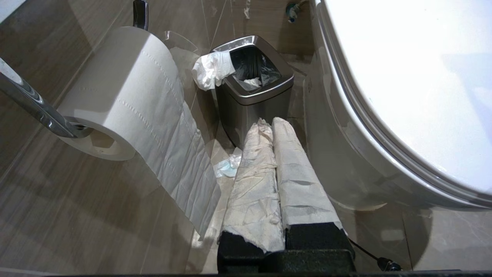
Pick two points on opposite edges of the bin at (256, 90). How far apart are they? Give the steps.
Physical size ≈ 21.4 cm
Edge pixels: (216, 97), (292, 84)
Apparent size = √((292 − 216)² + (97 − 84)²) = 77 px
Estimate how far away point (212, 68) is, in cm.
61.2
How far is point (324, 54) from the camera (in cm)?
51.0
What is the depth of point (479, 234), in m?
0.67
